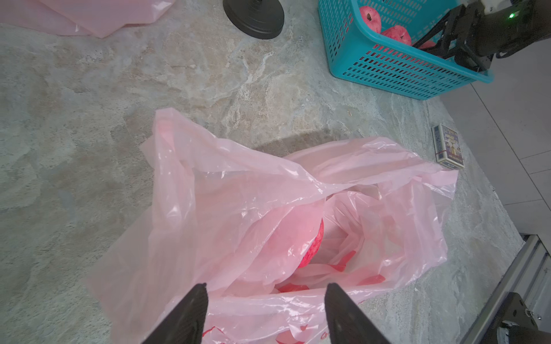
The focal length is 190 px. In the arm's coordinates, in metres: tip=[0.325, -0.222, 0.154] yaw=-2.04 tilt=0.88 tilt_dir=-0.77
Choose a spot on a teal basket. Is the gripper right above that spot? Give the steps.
Teal basket: at (370, 60)
Where the gripper would land: (227, 269)
Offset right in the picture ≈ 0.210 m
Offset up in the picture ≈ 0.306 m
Picture right, in the arm's axes = (cos(yaw), sin(yaw)) = (cos(-2.04), sin(-2.04)) = (-0.452, -0.892)
Picture up, in the arm's axes = (-sin(yaw), cos(yaw)) = (0.892, -0.452)
Move = offset right * picture right + offset up * picture up = 0.210 * (-0.452, -0.892) + 0.306 * (0.892, -0.452) = (0.178, -0.326) m
New position = tip + move = (0.325, -0.222) + (0.178, -0.326) = (0.503, -0.548) m
Distance to move = sqrt(0.178^2 + (-0.326)^2) = 0.371 m
Lined up (within 0.02 m)? 0.371 >= 0.02, so no
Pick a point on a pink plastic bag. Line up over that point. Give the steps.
Pink plastic bag: at (60, 17)
Where the gripper would land: (227, 269)
Offset right in the picture ≈ -0.214 m
Offset up in the picture ≈ 0.259 m
Picture right, in the arm's axes = (cos(yaw), sin(yaw)) = (cos(-2.04), sin(-2.04)) = (-0.452, -0.892)
Picture up, in the arm's axes = (-sin(yaw), cos(yaw)) = (0.892, -0.452)
Move = offset right * picture right + offset up * picture up = -0.214 * (-0.452, -0.892) + 0.259 * (0.892, -0.452) = (0.328, 0.074) m
New position = tip + move = (0.325, -0.222) + (0.328, 0.074) = (0.653, -0.148) m
Distance to move = sqrt(0.328^2 + 0.074^2) = 0.336 m
Lined up already (within 0.02 m)? 0.336 >= 0.02, so no
